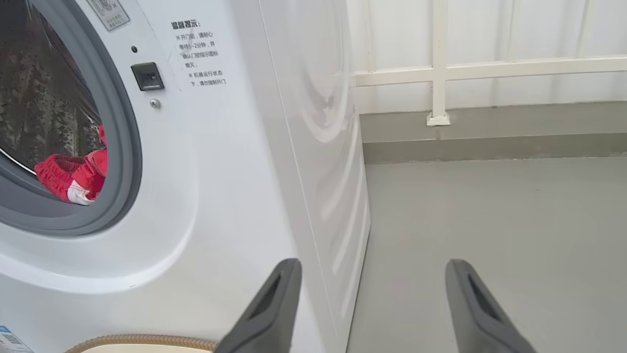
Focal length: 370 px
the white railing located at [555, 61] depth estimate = 1.032 m
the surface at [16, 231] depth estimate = 0.486 m
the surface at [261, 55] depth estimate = 0.320 m
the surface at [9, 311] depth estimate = 0.555 m
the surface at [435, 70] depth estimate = 1.139 m
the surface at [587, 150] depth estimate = 0.967 m
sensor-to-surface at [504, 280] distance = 0.640 m
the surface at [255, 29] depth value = 0.313 m
